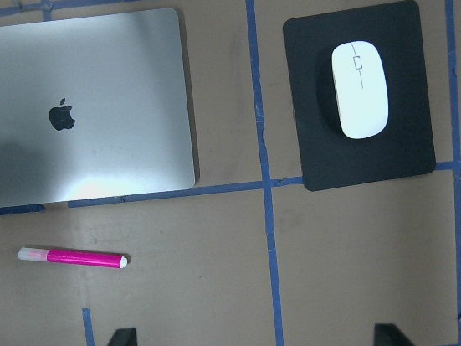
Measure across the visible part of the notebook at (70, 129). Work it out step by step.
Real size ≈ 21.4 cm
Opposite edges: (60, 20), (78, 200)
Size in the image = sqrt((78 - 60)^2 + (200 - 20)^2) = 181 px
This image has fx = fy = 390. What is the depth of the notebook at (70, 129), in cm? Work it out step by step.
Distance = focal length * real size / size in the image = 390 * 21.4 / 181 = 46.1 cm
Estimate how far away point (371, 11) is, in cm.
46.2
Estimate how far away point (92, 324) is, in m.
0.504
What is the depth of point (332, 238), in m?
0.491
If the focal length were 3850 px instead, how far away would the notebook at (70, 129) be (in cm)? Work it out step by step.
Distance = focal length * real size / size in the image = 3850 * 21.4 / 181 = 455.2 cm
